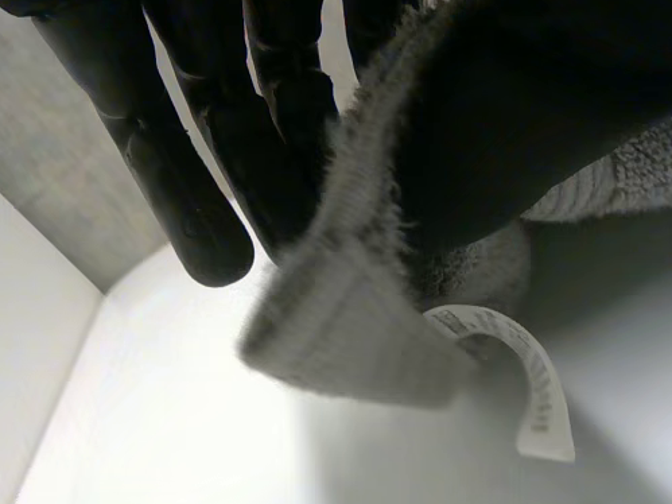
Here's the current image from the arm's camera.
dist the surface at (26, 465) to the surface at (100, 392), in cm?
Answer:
About 7.2 cm
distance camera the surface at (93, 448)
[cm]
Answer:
About 37.4 cm
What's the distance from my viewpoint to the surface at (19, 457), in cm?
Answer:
About 40.4 cm
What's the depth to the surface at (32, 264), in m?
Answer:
About 0.587 m
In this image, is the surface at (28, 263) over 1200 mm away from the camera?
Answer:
Nope
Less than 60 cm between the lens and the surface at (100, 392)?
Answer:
Yep
